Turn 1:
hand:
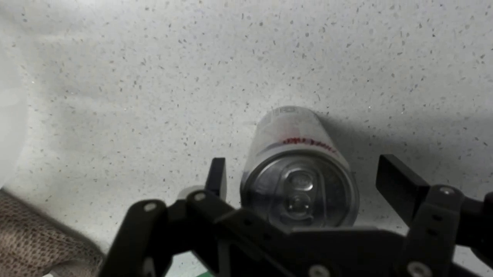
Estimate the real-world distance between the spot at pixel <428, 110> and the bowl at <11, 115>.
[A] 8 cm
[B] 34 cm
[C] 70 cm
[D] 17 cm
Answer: [B]
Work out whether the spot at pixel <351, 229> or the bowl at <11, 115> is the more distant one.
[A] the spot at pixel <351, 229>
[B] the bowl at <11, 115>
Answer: [B]
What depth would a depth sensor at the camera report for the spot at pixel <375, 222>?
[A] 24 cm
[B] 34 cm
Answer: [A]
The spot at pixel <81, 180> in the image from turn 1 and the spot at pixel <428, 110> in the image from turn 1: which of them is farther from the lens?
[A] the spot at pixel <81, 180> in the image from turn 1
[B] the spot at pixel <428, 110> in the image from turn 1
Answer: [A]
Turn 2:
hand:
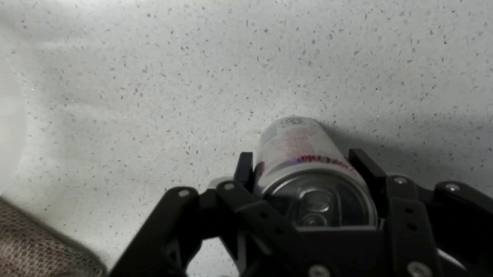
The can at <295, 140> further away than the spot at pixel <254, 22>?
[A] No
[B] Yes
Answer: [A]
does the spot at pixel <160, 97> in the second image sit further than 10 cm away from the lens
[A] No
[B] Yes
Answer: [B]
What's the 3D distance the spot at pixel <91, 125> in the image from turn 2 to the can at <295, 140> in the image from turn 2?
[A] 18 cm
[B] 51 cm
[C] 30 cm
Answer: [A]
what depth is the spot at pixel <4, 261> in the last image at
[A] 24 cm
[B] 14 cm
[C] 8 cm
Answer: [A]
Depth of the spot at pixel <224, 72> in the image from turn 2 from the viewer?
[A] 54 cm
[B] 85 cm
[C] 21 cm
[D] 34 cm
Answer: [C]
